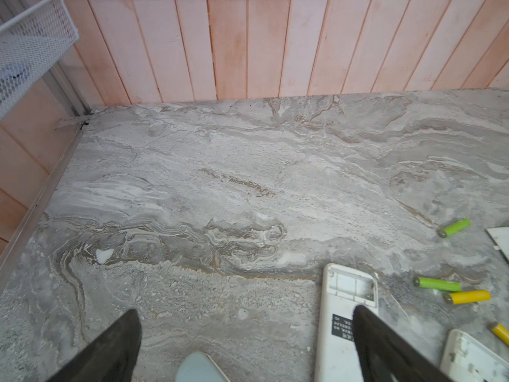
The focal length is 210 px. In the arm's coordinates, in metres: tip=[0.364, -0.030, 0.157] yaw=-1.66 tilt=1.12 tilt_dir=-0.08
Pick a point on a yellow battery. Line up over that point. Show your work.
Yellow battery: pixel (462, 297)
Spot straight below the gripper: (245, 350)
Gap right in the picture ~ 0.230 m
Gap up in the picture ~ 0.042 m
Picture right, in the arm's axes = (cos(yaw), sin(yaw)) = (cos(-1.66), sin(-1.66)) = (-0.089, -0.996)
Picture up, in the arm's axes = (-sin(yaw), cos(yaw)) = (0.996, -0.089)
Move = gap right * picture right + gap up * picture up = 0.230 * (-0.089, -0.996) + 0.042 * (0.996, -0.089) = (0.021, -0.233) m
Goal = tip + move = (0.364, -0.030) + (0.021, -0.233) = (0.385, -0.263) m
Length of the move = sqrt(0.021**2 + (-0.233)**2) = 0.234 m
Lined up to begin with (within 0.02 m)? 0.234 >= 0.02, so no
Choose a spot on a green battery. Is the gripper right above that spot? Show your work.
Green battery: pixel (424, 283)
Spot straight below the gripper: (245, 350)
Gap right in the picture ~ 0.196 m
Gap up in the picture ~ 0.055 m
Picture right, in the arm's axes = (cos(yaw), sin(yaw)) = (cos(-1.66), sin(-1.66)) = (-0.089, -0.996)
Picture up, in the arm's axes = (-sin(yaw), cos(yaw)) = (0.996, -0.089)
Move = gap right * picture right + gap up * picture up = 0.196 * (-0.089, -0.996) + 0.055 * (0.996, -0.089) = (0.037, -0.200) m
Goal = tip + move = (0.364, -0.030) + (0.037, -0.200) = (0.401, -0.230) m
Length of the move = sqrt(0.037**2 + (-0.200)**2) = 0.203 m
Lined up (within 0.02 m)? 0.203 >= 0.02, so no
